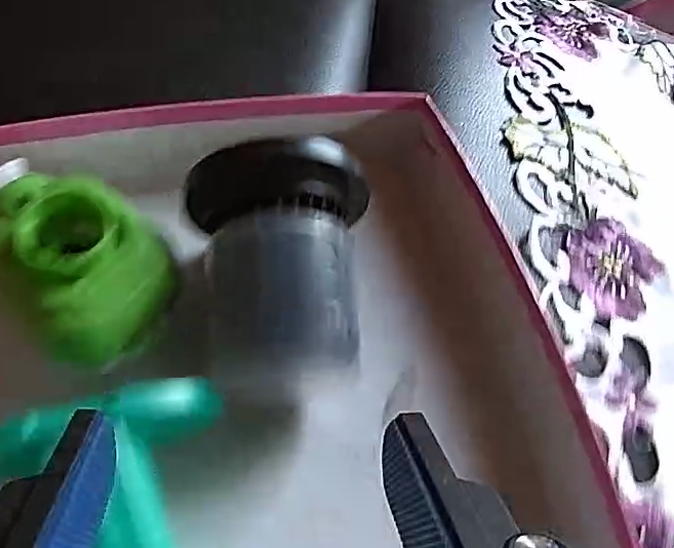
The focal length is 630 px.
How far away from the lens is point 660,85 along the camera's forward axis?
367 millimetres

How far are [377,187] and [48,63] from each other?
0.167 metres

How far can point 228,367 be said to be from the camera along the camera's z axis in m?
0.168

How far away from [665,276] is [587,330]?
0.220 ft

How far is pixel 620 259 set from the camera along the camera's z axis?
267mm

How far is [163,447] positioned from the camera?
176mm

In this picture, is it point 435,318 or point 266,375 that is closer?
point 266,375

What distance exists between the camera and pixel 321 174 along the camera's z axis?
184 millimetres

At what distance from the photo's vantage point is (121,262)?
0.168 m

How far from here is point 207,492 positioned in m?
0.172

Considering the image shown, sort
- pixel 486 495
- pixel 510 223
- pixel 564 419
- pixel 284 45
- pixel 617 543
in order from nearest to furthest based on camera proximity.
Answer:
1. pixel 486 495
2. pixel 617 543
3. pixel 564 419
4. pixel 510 223
5. pixel 284 45

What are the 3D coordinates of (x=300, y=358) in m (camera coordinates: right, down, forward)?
(-0.010, 0.023, 0.168)

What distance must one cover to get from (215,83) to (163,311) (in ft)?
0.468

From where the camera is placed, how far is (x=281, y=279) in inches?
6.76

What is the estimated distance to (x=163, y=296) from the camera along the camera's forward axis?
0.574 feet

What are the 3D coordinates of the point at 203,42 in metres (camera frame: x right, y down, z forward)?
(-0.064, -0.116, 0.294)

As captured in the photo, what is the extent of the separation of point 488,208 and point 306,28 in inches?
6.42

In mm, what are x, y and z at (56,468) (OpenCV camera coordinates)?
(-44, 32, 91)

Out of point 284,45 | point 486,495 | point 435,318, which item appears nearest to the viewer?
point 486,495

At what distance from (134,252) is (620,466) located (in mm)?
183

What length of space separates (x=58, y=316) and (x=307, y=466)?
0.276 ft

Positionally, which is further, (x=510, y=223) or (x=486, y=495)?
(x=510, y=223)

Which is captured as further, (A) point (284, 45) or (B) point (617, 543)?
(A) point (284, 45)
